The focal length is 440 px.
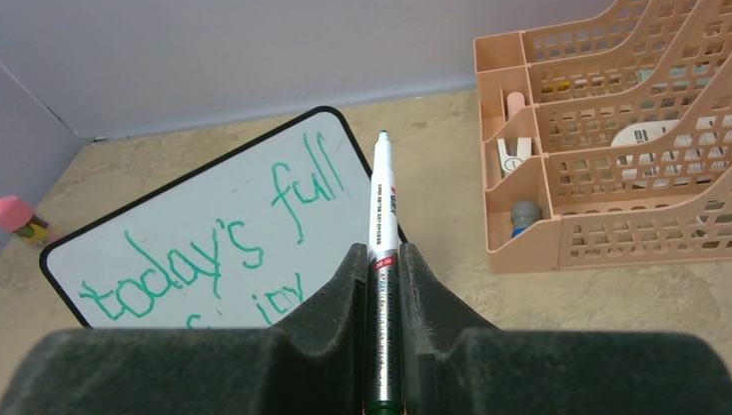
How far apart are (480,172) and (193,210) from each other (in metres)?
0.346

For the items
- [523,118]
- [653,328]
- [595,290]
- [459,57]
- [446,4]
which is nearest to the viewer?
[653,328]

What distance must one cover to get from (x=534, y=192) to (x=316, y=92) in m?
0.433

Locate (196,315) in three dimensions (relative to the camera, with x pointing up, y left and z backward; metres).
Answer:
(-0.101, 0.159, -0.414)

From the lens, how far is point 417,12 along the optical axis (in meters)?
0.615

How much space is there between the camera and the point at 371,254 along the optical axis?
14.1 centimetres

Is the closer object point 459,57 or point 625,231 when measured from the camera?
point 625,231

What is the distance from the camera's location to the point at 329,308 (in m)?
0.090

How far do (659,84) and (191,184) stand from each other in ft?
1.629

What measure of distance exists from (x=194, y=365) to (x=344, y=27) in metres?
0.677

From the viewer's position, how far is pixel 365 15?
63.1 cm

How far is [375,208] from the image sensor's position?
6.34 inches

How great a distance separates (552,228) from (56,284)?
17.53 inches

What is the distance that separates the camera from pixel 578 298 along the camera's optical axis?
0.416 metres

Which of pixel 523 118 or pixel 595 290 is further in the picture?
pixel 523 118

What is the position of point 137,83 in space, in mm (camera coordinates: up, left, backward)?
(222, 409, -795)

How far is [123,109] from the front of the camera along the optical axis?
852mm

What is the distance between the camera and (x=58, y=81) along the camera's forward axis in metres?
0.818

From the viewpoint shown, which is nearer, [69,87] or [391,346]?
[391,346]

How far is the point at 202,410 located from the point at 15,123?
1.019 meters

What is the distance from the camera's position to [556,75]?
54.1cm

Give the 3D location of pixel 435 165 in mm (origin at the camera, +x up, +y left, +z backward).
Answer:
(57, -96, -587)

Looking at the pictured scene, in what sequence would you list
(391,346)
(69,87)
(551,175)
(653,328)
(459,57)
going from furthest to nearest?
1. (69,87)
2. (459,57)
3. (551,175)
4. (653,328)
5. (391,346)
